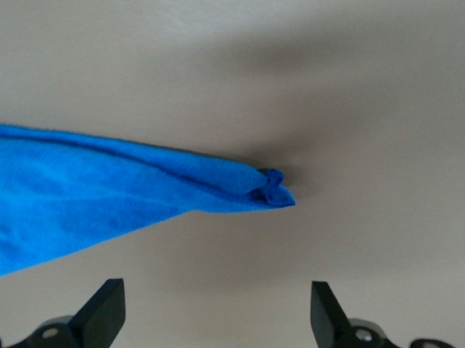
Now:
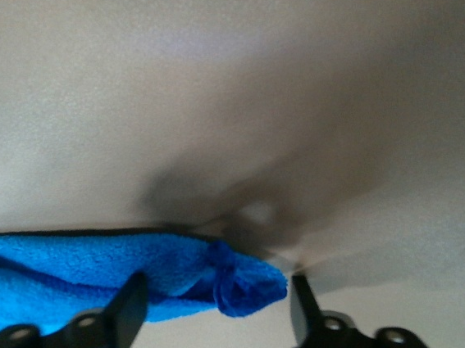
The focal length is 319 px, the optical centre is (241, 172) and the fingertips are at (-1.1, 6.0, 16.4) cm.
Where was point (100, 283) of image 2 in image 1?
[196, 179]
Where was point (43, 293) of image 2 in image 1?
[158, 175]
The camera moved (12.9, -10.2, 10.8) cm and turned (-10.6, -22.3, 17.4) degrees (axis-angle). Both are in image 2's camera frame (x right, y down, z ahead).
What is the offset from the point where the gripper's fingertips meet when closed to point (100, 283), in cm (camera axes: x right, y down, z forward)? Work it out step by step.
In image 1: (196, 179)
Lens distortion: small
Corrected for the turn = (196, 179) rotated by (10.6, 22.3, -17.4) degrees = (316, 113)
Parallax in x = 316 - 100 = 216 px
Pixels from centre = 316 - 241 = 75 px
Depth = (focal length * move right - pixels from centre * move ahead) / parallax = (319 * 12.9 - 75 * 10.8) / 216 = (4115.1 - 810) / 216 = 3305.1 / 216 = 15.3 cm
Right of the camera = (x - centre x) * depth / focal length = (100 - 241) * 15.3 / 319 = -6.8 cm
Down from the camera = (y - centre y) * depth / focal length = (283 - 172) * 15.3 / 319 = 5.3 cm
From the fingertips = (right, down, depth) - fingertips = (-6.8, 5.3, 15.3) - (-1.1, 6.0, 16.4) = (-5.7, -0.7, -1.1) cm
Between the fingers? no
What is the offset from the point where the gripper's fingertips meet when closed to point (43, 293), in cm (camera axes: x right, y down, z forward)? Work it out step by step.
In image 1: (158, 175)
Lens distortion: small
Corrected for the turn = (158, 175) rotated by (10.6, 22.3, -17.4) degrees = (278, 122)
Parallax in x = 278 - 43 = 235 px
Pixels from centre = 278 - 241 = 37 px
Depth = (focal length * move right - pixels from centre * move ahead) / parallax = (319 * 12.9 - 37 * 10.8) / 235 = (4115.1 - 399.6) / 235 = 3715.5 / 235 = 15.8 cm
Right of the camera = (x - centre x) * depth / focal length = (43 - 241) * 15.8 / 319 = -9.8 cm
Down from the camera = (y - centre y) * depth / focal length = (293 - 172) * 15.8 / 319 = 6.0 cm
From the fingertips = (right, down, depth) - fingertips = (-9.8, 6.0, 15.8) - (-1.1, 6.0, 16.4) = (-8.7, 0.0, -0.6) cm
Between the fingers? no
